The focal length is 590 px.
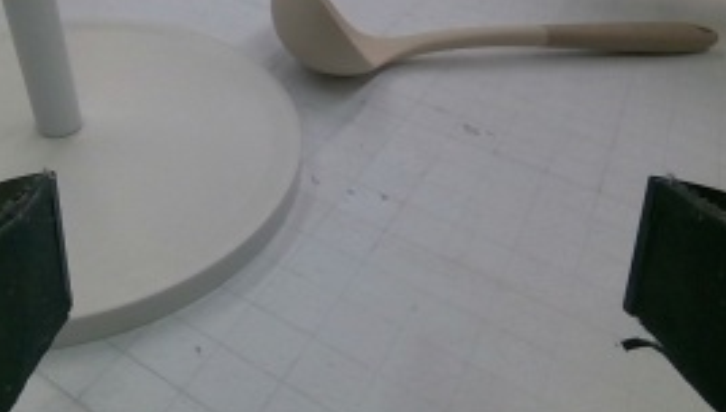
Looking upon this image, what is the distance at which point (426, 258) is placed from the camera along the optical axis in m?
0.233

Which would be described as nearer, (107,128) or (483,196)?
(107,128)

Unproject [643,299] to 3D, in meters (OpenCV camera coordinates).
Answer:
(0.045, 0.015, 0.103)

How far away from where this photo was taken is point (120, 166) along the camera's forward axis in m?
0.228

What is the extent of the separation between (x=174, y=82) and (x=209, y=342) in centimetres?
14.5

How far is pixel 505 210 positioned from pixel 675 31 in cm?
22.2

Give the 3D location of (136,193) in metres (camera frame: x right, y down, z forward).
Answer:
(-0.087, -0.005, 0.218)

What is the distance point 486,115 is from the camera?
0.317m

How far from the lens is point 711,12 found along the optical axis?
470mm

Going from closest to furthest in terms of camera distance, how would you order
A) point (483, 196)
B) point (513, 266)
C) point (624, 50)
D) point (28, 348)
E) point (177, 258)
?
point (28, 348), point (177, 258), point (513, 266), point (483, 196), point (624, 50)

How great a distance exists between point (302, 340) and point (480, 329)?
0.063 m

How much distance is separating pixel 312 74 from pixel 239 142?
89mm

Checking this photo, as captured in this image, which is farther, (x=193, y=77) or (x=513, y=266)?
(x=193, y=77)

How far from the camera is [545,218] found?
10.33 inches

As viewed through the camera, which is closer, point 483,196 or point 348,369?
point 348,369

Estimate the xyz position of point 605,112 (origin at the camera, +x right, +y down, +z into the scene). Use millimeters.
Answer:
(130, -52, 335)

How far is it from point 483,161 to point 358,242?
0.284 feet

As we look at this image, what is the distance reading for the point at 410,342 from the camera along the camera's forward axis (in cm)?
20.3

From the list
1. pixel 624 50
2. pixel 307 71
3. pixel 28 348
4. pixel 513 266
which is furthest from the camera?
pixel 624 50

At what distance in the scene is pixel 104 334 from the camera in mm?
182

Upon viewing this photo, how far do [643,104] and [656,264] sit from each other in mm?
281

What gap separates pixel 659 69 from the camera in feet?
1.266

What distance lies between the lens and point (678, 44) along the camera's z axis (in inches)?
15.63
